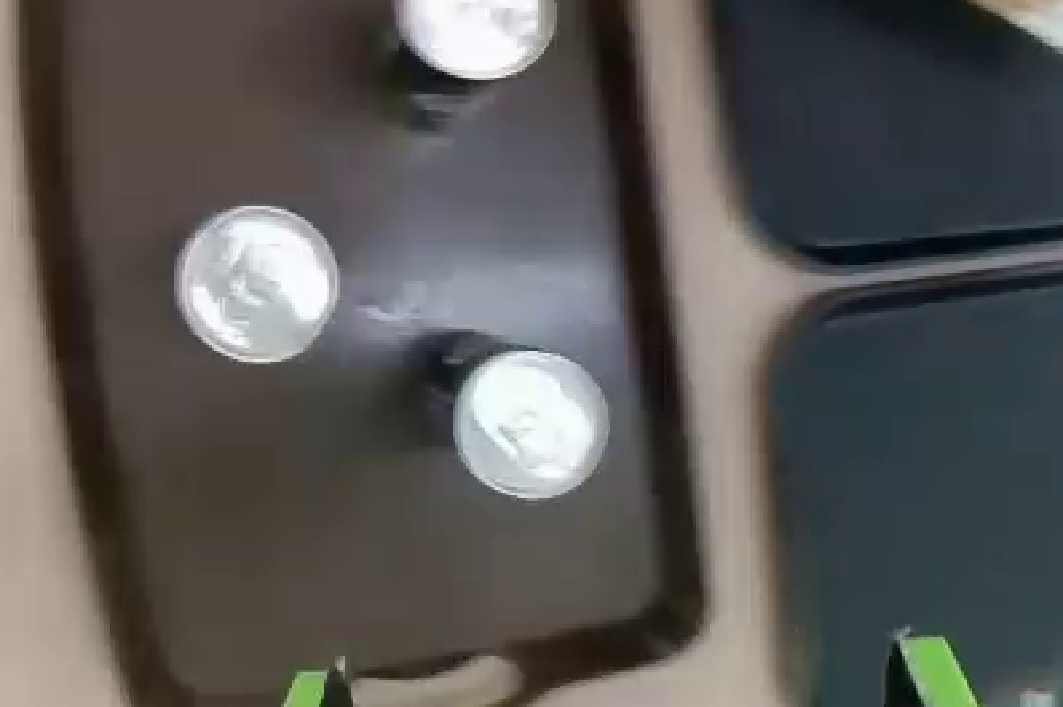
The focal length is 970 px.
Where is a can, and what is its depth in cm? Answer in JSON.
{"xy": [255, 271], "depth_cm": 31.2}
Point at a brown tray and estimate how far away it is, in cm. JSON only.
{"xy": [287, 515], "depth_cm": 43.8}
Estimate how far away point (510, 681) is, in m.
0.471
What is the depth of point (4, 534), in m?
0.408
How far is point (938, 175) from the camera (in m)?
0.520
